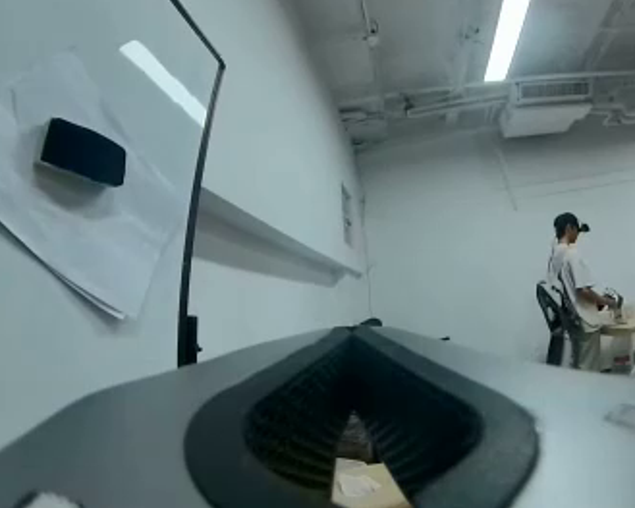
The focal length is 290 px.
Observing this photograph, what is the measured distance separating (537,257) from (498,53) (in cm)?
214.7

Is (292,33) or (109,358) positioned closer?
(109,358)

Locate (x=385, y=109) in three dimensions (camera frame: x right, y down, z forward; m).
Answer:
(0.706, -1.545, 2.798)

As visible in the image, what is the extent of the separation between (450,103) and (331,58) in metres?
1.460

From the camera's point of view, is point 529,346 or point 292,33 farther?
point 529,346

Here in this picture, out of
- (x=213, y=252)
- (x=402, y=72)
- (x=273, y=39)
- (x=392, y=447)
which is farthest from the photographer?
(x=402, y=72)

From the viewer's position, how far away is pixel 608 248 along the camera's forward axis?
235.2 cm

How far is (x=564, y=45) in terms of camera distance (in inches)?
69.73

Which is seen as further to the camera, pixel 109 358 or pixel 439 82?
pixel 439 82

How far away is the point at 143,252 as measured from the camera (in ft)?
1.377

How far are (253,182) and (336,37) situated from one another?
1.750 meters

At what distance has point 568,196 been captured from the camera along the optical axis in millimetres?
2566

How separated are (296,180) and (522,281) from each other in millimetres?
2640

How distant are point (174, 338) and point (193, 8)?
942 mm

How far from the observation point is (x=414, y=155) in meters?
3.220

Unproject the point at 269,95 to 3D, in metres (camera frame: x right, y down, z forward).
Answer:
(-0.247, -0.737, 1.250)

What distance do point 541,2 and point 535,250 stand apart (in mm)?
2473

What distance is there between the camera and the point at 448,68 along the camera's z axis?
2.314 m

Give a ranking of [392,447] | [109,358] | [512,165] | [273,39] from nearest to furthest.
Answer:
[392,447], [109,358], [273,39], [512,165]

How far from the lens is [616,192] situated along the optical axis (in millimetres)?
2344

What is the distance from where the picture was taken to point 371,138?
3.306 m

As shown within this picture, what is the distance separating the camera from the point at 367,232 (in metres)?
3.272

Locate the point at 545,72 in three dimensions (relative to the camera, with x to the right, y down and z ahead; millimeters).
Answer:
(2451, -1885, 2162)
